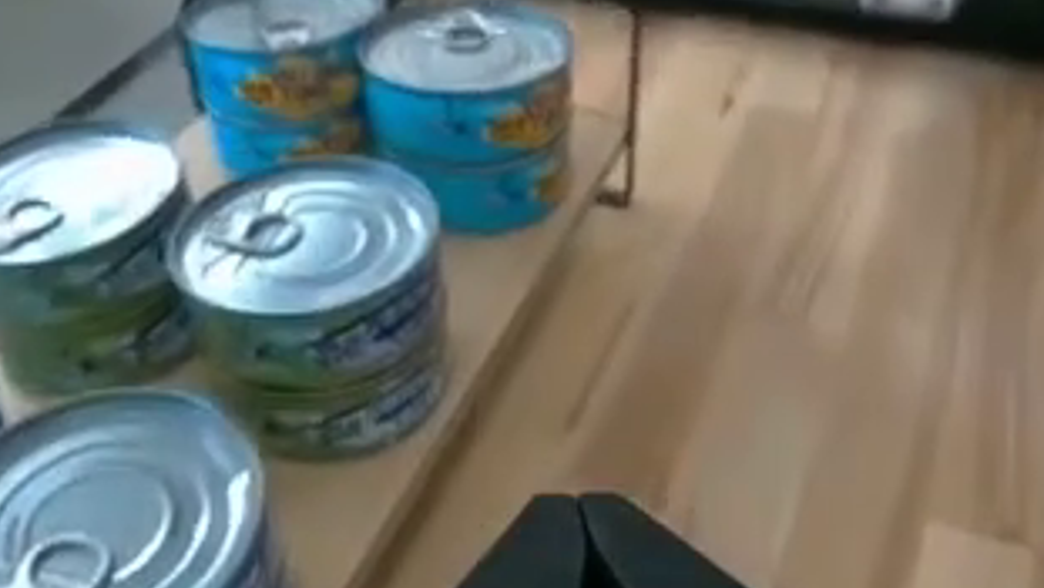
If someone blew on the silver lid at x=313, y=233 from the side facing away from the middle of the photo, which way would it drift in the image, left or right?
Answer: right
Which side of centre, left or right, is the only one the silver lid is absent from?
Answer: right
